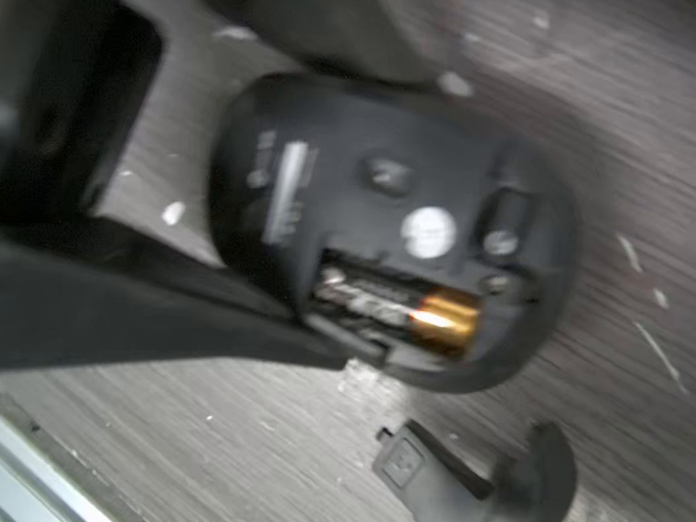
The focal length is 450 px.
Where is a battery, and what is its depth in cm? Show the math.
Location: (433, 314)
Endpoints: (317, 283), (476, 329)
Size in the image = √((476 − 317)² + (329 − 283)²) = 166 px
Physical size ≈ 3.8 cm
Distance = focal length × physical size / size in the image = 450 × 3.8 / 166 = 10.3 cm
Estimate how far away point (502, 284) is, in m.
0.094
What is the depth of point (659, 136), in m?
0.112
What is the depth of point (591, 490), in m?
0.128
